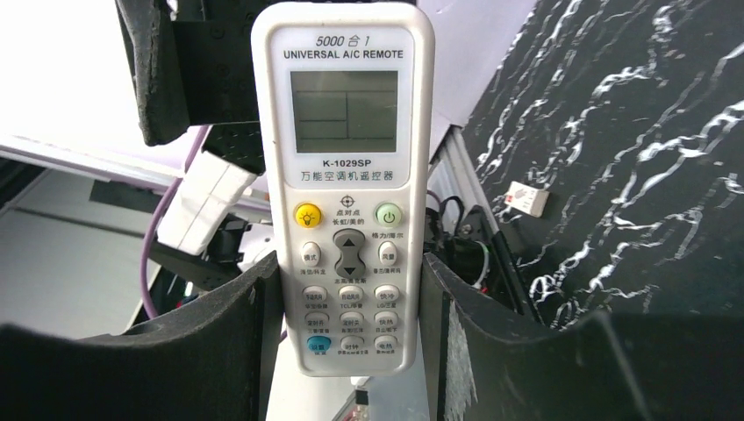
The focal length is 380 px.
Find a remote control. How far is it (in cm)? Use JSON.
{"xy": [345, 54], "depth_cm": 9.9}
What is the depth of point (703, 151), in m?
0.288
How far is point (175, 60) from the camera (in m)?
0.156
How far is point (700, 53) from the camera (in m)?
0.310
